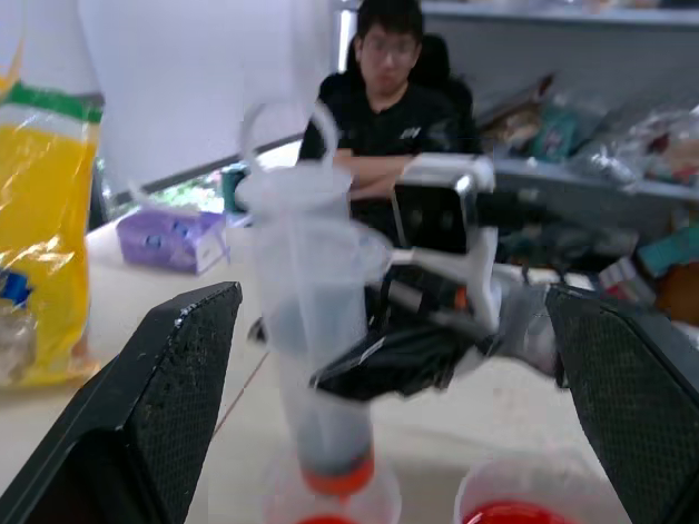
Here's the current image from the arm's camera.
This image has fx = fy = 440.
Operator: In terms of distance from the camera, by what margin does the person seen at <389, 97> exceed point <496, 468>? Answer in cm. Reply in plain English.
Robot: Roughly 96.2 cm.
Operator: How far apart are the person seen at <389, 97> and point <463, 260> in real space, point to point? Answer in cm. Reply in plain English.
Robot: Just about 107.1 cm.
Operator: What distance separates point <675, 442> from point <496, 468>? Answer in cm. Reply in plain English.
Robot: That's roughly 19.9 cm.
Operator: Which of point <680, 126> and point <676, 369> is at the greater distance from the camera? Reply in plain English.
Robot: Point <680, 126> is further away.
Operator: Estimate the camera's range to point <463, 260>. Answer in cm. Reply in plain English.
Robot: Somewhere near 22.8 cm.
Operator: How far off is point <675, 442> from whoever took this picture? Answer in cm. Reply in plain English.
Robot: Roughly 6.2 cm from the viewpoint.
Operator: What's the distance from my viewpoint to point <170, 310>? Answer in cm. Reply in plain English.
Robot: It's about 7.7 cm away.
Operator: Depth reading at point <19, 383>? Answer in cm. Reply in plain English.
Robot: Somewhere near 37.7 cm.
